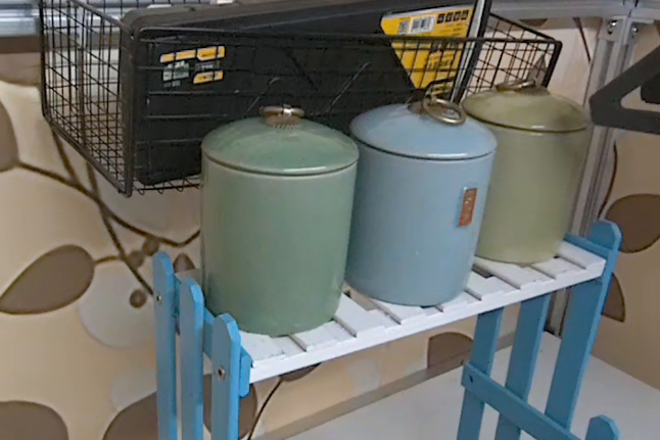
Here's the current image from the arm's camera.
Question: Could a parallel gripper set to 200 millimeters close around the dark green canister at column 280, row 168? True or false?
Answer: true

Question: For the log: distance between the dark green canister at column 280, row 168 and the white-blue canister at column 423, row 147? Answer in a sentence.
Answer: My estimate is 85 millimeters.

